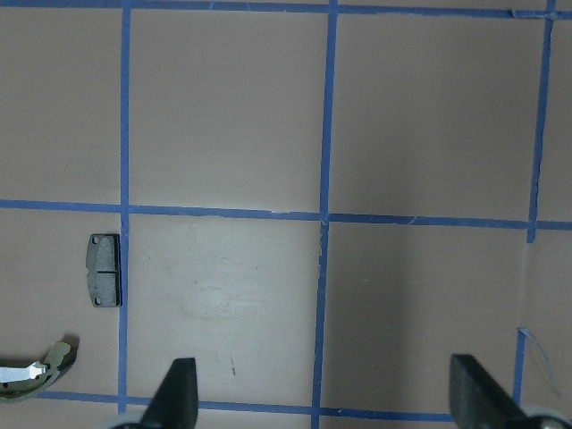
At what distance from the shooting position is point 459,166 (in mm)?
481

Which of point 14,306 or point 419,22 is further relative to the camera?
point 14,306

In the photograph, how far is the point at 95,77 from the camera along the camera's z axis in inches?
19.31

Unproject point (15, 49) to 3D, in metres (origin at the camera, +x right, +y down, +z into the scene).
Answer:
(-0.325, -0.199, 0.491)

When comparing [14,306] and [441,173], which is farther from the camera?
[14,306]

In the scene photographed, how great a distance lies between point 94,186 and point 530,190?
1.690ft

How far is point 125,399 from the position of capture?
0.52 metres

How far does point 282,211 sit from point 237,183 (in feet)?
0.21

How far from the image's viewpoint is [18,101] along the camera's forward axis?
0.50m

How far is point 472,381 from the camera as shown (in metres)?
0.13

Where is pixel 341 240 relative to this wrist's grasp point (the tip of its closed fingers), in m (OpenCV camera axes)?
(0.051, -0.028, 0.332)

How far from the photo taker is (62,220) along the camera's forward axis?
504 mm

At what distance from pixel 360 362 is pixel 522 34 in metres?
0.42

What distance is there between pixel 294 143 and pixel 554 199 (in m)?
0.31

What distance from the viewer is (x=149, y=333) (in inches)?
20.07

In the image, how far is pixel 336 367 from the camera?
1.653 ft

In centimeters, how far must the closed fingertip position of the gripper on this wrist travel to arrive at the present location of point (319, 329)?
35.1

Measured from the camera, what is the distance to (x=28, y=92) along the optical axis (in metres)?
0.49

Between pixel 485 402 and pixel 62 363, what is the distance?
0.52 meters

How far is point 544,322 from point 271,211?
0.35 meters

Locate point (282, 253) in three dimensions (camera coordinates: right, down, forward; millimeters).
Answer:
(-7, 45, 497)

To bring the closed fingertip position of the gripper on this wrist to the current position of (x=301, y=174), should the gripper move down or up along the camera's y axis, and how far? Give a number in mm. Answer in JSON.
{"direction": "up", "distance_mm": 106}

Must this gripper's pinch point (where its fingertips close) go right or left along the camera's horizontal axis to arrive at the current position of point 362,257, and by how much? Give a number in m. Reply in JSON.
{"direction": "right", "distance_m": 0.076}

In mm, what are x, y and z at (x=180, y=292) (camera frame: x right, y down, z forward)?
(-131, 93, 505)
